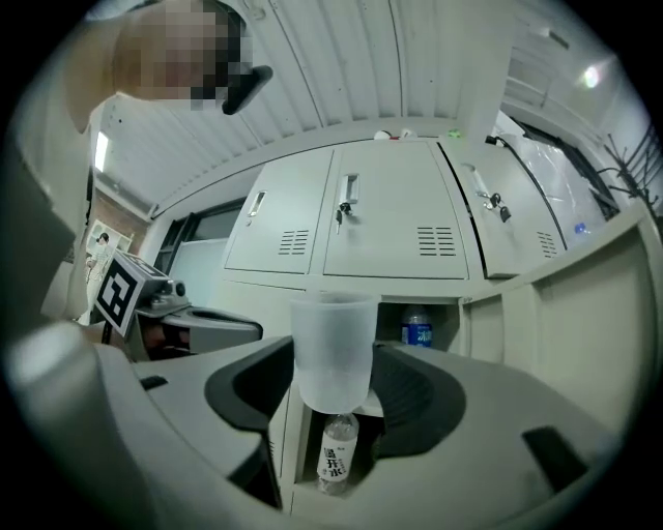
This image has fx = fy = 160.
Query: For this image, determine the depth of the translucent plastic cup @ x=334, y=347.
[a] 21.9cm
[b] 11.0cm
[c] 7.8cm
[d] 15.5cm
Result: c
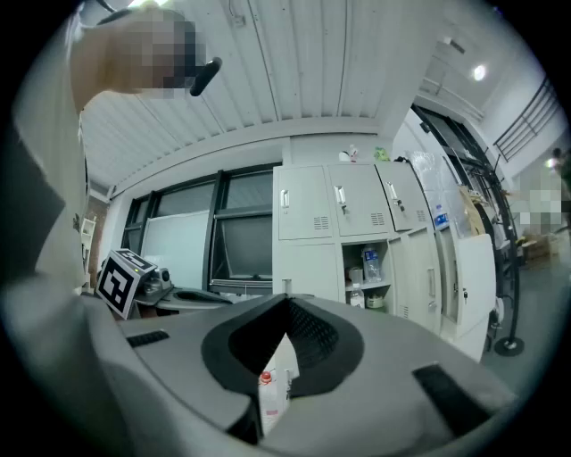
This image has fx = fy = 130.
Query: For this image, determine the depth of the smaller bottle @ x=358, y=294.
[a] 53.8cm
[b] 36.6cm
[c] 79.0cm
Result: a
